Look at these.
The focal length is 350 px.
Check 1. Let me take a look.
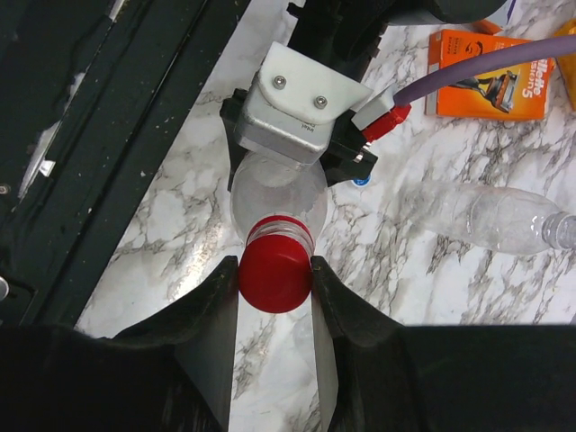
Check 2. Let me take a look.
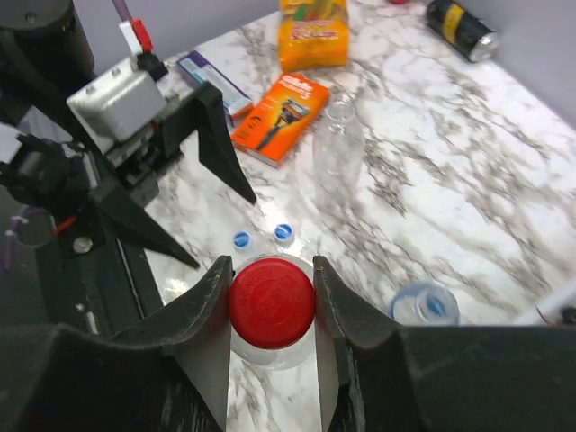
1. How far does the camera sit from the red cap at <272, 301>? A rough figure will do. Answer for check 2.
12 cm
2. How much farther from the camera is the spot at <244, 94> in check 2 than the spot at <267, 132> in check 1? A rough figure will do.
47 cm
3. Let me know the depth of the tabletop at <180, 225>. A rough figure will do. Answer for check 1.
39 cm
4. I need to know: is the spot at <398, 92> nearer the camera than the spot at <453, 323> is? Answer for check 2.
no
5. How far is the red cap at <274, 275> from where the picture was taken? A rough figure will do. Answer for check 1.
14 cm
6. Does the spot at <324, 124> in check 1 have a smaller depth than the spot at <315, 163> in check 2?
yes
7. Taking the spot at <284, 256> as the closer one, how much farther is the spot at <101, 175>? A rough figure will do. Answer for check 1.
22 cm
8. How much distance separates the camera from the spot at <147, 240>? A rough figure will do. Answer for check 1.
38 cm
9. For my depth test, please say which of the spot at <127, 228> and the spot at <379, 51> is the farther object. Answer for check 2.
the spot at <379, 51>
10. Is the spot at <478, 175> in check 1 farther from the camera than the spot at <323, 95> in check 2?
no
